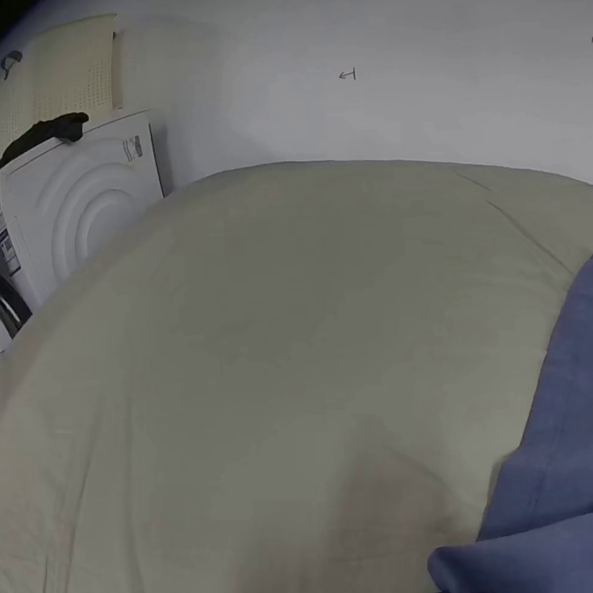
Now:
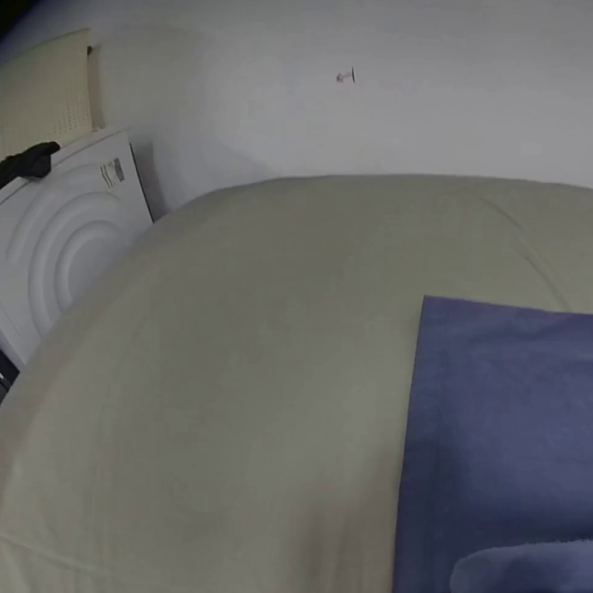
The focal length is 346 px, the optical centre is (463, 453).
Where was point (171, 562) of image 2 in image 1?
[204, 352]
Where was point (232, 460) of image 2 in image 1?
[265, 294]
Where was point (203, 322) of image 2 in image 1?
[235, 238]
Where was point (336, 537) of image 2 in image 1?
[345, 320]
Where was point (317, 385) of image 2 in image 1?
[333, 258]
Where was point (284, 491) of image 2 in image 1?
[307, 304]
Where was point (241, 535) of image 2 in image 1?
[270, 327]
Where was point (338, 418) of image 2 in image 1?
[349, 271]
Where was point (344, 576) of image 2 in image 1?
[349, 337]
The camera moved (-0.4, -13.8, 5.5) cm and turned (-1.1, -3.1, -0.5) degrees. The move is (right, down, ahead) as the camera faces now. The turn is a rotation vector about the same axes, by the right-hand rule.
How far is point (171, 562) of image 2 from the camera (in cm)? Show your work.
In image 1: (204, 352)
Lens distortion: too large to triangulate
Depth ≈ 14.5 cm
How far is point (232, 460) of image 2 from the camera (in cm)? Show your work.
In image 1: (265, 294)
Lens distortion: too large to triangulate
Depth ≈ 18.3 cm
